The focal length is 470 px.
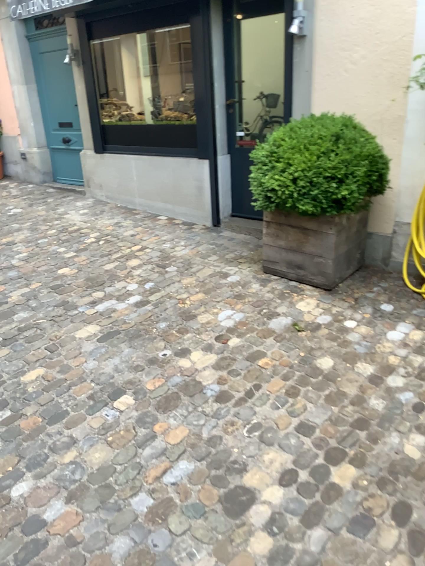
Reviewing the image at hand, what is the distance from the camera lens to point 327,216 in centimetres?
311

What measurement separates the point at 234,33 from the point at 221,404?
11.6 ft

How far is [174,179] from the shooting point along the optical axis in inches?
189

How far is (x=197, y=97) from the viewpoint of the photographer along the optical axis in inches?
172

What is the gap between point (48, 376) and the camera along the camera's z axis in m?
2.46

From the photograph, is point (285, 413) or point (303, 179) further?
point (303, 179)

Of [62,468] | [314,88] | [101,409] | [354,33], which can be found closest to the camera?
[62,468]

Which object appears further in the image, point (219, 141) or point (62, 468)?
point (219, 141)

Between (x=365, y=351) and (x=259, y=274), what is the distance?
116cm

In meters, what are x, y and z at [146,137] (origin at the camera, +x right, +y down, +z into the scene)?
(-0.69, -1.48, 4.97)

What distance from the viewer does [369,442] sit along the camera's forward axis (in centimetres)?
200

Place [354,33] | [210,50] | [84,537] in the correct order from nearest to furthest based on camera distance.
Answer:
[84,537] < [354,33] < [210,50]

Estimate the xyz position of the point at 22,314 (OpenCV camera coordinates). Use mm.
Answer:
(-1251, 246, 3092)

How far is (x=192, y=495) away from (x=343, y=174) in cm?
209

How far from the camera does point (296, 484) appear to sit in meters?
1.81

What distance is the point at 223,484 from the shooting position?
1.81 m

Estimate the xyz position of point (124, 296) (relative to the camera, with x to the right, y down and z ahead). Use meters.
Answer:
(-0.62, 0.14, 3.30)

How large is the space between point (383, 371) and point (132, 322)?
4.92ft

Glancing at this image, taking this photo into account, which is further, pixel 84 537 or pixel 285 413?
pixel 285 413

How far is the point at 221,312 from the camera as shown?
3057 mm

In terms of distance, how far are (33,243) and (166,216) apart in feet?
4.47

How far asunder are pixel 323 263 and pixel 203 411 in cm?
151

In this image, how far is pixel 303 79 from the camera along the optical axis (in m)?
3.63
